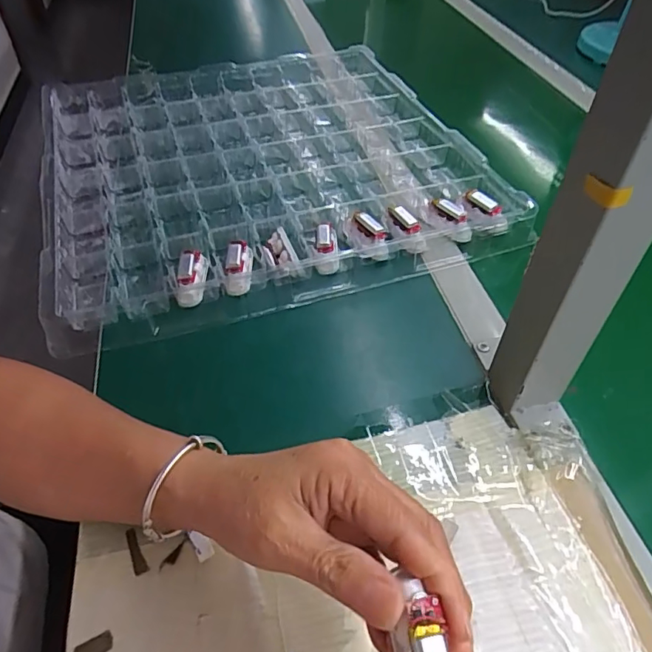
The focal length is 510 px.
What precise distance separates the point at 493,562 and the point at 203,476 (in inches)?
7.16

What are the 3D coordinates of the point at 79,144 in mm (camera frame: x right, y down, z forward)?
(-296, -218, 615)

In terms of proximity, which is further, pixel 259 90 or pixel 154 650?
pixel 259 90

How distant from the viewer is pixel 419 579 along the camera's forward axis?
20.8 cm

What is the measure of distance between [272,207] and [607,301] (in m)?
0.365

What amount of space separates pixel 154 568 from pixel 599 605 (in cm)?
25.8

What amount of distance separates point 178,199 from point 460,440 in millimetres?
381

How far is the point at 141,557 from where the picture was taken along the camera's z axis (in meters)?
0.307

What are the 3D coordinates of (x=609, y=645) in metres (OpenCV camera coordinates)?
(0.154, 0.174, 0.279)

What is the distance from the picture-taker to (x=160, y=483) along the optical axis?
26.7 centimetres

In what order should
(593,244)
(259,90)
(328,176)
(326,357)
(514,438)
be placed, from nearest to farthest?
(593,244)
(514,438)
(326,357)
(328,176)
(259,90)

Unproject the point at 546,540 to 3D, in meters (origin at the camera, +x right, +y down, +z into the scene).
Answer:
(0.136, 0.132, 0.317)

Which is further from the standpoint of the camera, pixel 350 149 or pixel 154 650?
pixel 350 149

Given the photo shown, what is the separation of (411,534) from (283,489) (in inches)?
2.29

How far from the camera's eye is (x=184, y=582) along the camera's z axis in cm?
30.0

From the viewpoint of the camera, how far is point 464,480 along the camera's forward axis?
34.5 cm

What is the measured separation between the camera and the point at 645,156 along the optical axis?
0.235m

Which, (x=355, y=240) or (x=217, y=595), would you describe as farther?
(x=355, y=240)

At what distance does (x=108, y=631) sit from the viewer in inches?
11.06

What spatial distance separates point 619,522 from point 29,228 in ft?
6.643

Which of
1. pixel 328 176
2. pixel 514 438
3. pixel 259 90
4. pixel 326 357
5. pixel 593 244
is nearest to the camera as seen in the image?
pixel 593 244

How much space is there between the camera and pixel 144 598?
0.294 m

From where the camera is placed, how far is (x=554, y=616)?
28.8 centimetres
